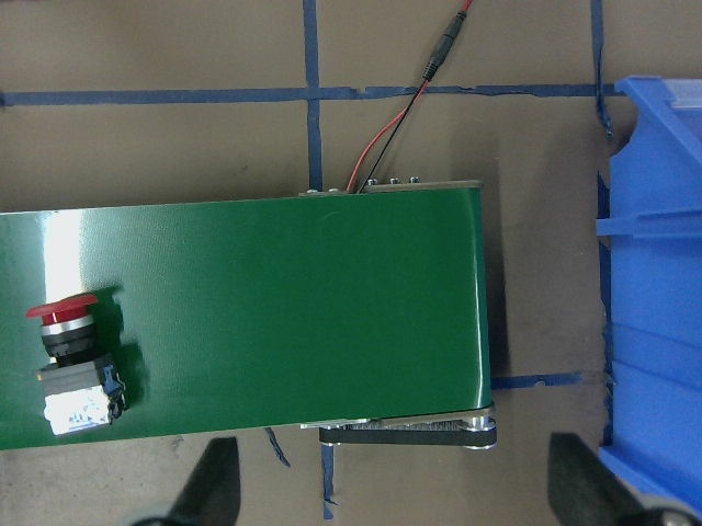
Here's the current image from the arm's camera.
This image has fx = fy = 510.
Tell me whether the jaws would still fall short of the red-capped button at (69, 309) once pushed 0.064 m along their axis. Yes.
Determine the lateral and vertical displacement of the end effector required to align it with the red-capped button at (69, 309) in the gripper frame. 0.186 m to the left, 0.016 m up.
